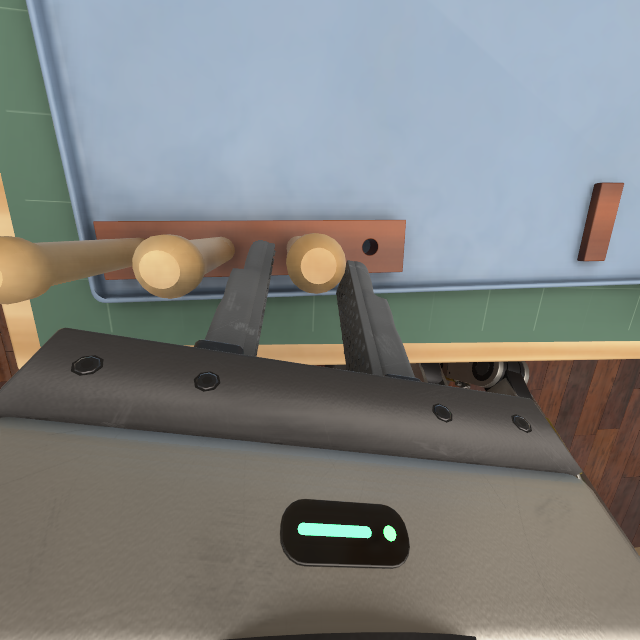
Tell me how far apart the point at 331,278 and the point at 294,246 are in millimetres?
17

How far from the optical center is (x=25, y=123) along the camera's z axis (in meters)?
0.187

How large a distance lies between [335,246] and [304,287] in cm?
1.8

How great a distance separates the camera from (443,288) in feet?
0.774

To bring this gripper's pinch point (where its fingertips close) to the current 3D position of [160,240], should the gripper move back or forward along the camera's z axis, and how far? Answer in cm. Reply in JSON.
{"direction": "back", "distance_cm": 5.5}

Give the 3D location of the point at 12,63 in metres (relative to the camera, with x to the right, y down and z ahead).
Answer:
(-0.180, -0.150, 0.178)

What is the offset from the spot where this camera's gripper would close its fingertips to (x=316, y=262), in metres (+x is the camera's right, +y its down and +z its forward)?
(0.005, 0.006, -0.050)

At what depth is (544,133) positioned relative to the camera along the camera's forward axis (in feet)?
0.735

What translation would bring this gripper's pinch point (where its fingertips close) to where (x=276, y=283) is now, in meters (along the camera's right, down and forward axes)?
(-0.027, -0.002, 0.079)

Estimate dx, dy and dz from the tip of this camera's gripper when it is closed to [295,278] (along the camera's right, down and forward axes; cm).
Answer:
(-0.2, 1.1, -4.6)

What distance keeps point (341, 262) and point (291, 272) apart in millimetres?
18

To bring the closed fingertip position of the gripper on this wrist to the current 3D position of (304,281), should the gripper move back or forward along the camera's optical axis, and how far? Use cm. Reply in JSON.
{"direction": "back", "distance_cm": 4.7}

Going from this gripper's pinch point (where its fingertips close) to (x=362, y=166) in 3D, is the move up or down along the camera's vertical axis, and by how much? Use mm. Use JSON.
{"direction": "up", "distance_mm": 83}

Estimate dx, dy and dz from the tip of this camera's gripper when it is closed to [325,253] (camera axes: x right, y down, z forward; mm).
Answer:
(8, 3, -51)

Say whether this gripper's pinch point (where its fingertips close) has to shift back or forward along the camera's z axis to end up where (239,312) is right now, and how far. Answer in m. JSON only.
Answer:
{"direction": "back", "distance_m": 0.055}

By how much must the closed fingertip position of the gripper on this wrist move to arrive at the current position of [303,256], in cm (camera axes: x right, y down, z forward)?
(0.1, 0.4, -5.1)

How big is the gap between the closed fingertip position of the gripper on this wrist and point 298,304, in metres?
0.092

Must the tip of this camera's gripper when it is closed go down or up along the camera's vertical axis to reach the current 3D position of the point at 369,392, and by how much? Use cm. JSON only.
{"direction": "down", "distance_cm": 4.1}

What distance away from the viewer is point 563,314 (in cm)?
27.5

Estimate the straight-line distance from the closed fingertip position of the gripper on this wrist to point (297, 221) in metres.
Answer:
0.065
